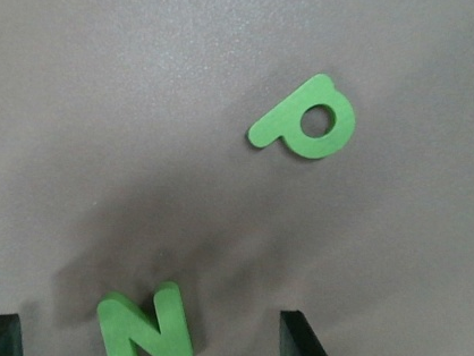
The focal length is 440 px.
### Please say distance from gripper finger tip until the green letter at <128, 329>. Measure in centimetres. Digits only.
1.3

